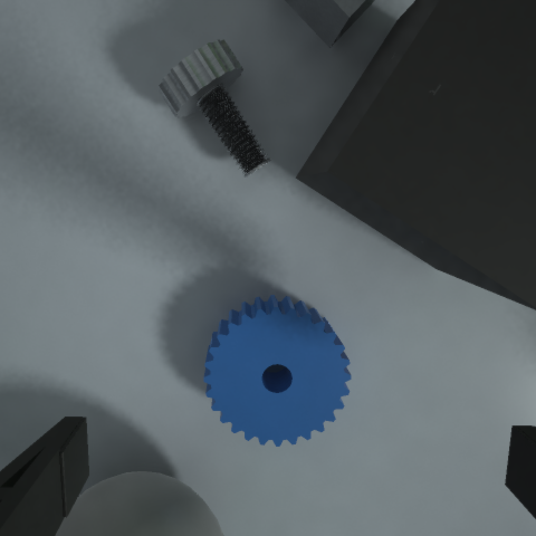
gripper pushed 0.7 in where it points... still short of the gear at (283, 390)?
yes
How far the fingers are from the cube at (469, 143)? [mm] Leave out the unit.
76
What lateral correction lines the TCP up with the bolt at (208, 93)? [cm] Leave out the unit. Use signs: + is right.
-2.2
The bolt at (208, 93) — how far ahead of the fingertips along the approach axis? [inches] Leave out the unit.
1.5
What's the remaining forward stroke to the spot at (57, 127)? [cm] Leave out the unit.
5.5
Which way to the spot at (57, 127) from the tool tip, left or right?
left
